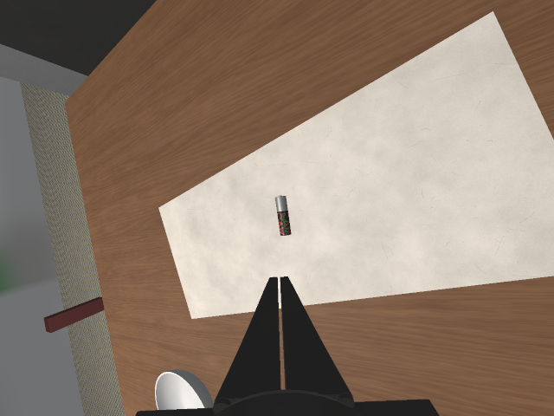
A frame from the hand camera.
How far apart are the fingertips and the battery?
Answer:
12.7 cm
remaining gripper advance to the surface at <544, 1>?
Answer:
6.2 cm
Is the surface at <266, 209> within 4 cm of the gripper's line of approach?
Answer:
yes
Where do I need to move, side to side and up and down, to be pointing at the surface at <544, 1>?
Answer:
20.1 cm to the right, 19.8 cm up
